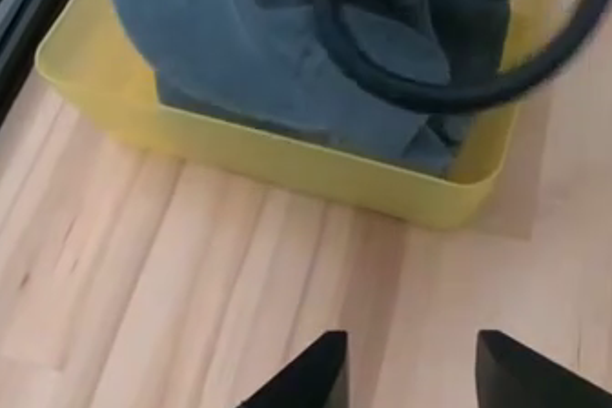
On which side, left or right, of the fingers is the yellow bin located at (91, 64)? I'd say left.
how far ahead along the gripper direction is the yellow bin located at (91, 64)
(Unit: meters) 0.258 m or so.
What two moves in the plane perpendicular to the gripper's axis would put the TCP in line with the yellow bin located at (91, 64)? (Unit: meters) You'd move 0.167 m left and 0.045 m up.
